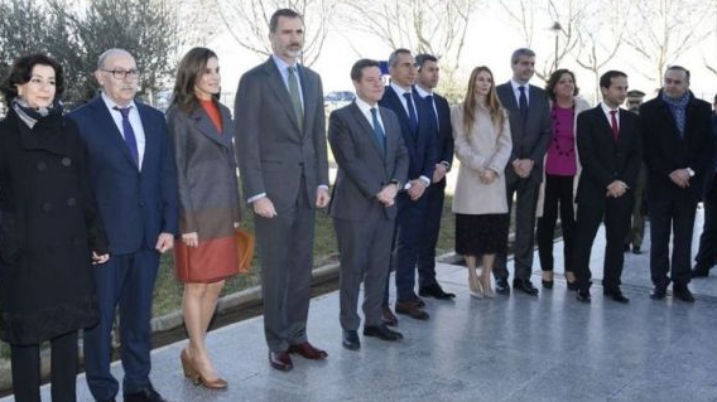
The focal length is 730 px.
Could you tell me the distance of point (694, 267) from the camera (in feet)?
24.5

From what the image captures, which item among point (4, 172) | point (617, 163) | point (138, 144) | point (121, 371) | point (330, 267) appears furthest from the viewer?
point (330, 267)

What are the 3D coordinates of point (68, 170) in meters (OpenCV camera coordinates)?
(-1.27, -0.13, 3.16)

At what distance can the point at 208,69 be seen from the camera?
3883mm

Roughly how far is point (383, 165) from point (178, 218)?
1602 millimetres

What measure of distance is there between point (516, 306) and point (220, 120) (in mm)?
3185

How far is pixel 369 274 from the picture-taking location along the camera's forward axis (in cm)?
508

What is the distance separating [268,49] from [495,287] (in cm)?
1554

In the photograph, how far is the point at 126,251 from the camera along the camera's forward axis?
141 inches

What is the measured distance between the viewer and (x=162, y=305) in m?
6.06

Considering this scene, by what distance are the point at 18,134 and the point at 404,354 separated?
2.79 m

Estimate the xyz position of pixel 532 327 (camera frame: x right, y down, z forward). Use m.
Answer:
(1.28, 0.93, 5.48)

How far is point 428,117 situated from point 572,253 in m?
1.92

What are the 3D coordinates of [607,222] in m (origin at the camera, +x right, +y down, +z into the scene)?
(2.13, 0.18, 6.38)

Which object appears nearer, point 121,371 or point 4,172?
point 4,172

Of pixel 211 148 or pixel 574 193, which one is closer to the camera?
pixel 211 148

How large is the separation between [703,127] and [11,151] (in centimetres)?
556

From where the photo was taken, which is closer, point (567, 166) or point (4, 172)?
point (4, 172)

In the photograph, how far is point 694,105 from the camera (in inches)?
252

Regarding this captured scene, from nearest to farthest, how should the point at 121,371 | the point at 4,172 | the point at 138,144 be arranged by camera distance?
the point at 4,172 < the point at 138,144 < the point at 121,371

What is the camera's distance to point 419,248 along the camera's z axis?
19.8 feet

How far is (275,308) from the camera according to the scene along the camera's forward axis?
177 inches

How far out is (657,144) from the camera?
6321mm
